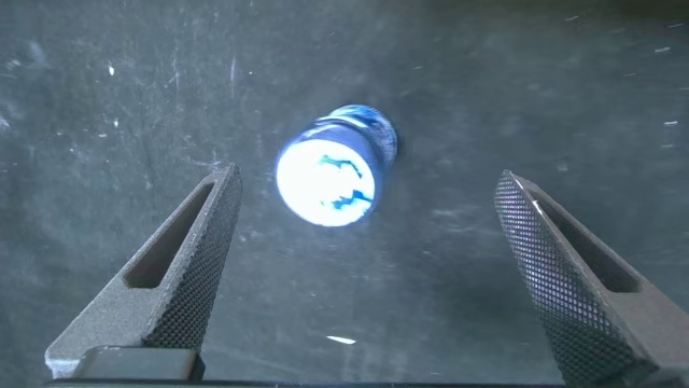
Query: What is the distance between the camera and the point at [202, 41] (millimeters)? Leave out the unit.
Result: 219
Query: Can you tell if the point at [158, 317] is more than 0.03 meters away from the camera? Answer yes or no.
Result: Yes
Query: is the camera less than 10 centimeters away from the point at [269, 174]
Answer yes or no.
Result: No
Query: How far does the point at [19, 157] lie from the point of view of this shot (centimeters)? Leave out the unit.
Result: 28.7
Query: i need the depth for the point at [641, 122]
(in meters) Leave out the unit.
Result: 0.185
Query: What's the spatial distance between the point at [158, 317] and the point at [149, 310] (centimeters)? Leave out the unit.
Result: 0.3
